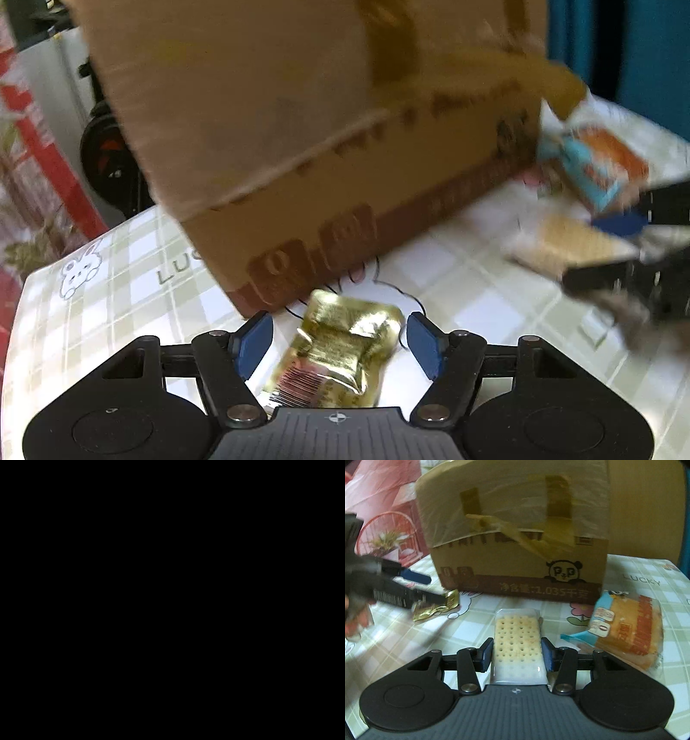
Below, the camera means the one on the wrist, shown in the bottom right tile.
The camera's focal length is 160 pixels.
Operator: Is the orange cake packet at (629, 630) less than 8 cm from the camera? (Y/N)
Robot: N.
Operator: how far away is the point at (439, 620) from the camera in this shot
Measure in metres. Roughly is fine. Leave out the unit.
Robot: 0.22
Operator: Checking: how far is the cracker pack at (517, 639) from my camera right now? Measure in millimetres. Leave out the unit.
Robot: 130
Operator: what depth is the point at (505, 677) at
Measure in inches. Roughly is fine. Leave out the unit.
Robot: 4
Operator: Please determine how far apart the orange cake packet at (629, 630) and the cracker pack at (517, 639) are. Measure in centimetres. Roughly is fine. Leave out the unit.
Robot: 10
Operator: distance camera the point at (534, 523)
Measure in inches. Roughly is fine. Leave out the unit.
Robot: 6
